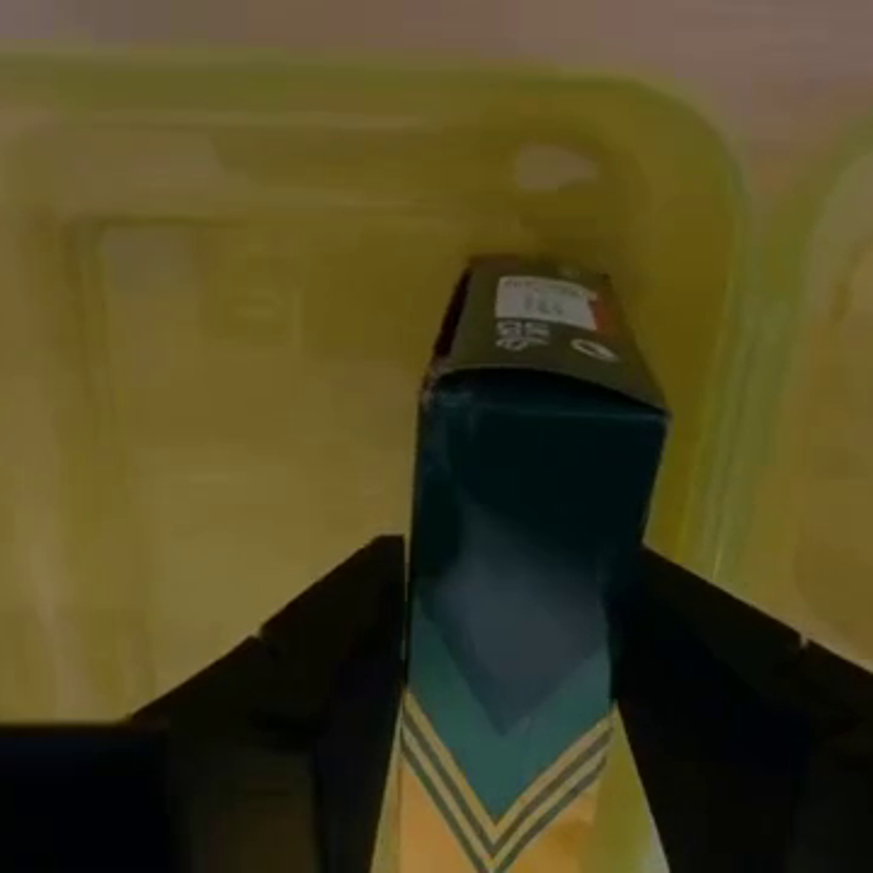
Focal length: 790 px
<question>What distance is the crayon box at <527, 488> from the robot's fingertips? Report lengths in inches.</question>
<answer>1.2 in</answer>
